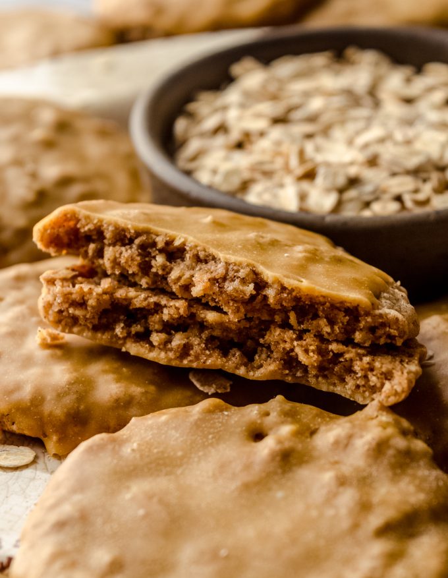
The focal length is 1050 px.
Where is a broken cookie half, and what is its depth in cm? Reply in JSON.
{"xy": [229, 296], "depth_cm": 18.8}
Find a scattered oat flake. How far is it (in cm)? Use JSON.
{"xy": [209, 381], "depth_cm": 19.5}
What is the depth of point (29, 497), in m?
0.185
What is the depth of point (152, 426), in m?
0.179
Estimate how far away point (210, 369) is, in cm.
19.7
